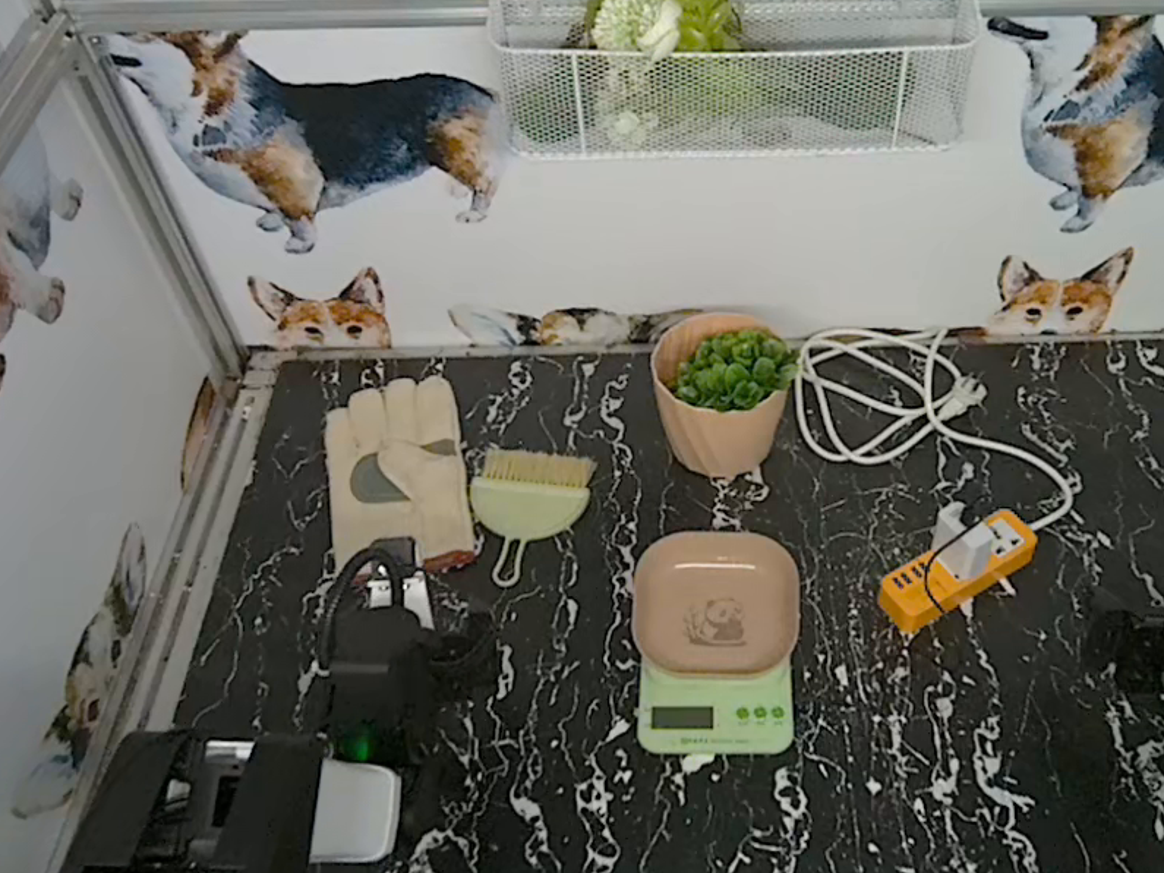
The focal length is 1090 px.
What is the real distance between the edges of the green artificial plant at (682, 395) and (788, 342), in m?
0.114
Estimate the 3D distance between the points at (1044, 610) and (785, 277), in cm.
45.6
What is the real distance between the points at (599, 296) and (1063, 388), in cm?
52.7
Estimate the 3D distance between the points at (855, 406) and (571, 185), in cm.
37.5
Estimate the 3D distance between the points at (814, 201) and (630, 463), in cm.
33.5
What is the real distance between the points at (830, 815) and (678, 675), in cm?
16.9
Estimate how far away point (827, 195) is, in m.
1.142
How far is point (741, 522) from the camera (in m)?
1.087
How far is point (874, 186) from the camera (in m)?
1.128
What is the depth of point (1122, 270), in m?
1.224
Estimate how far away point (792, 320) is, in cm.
126.2
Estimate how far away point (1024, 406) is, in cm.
119.0
